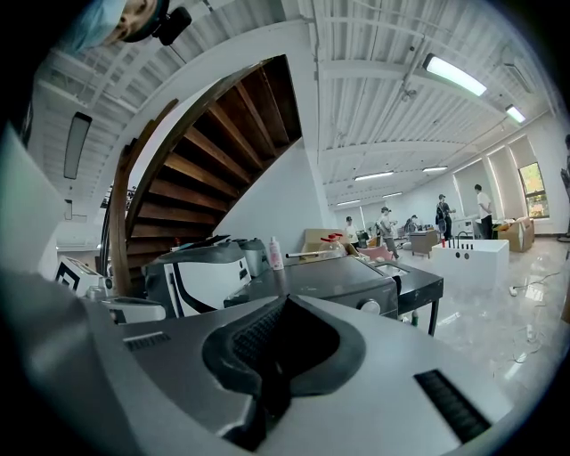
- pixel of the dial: x=369, y=305
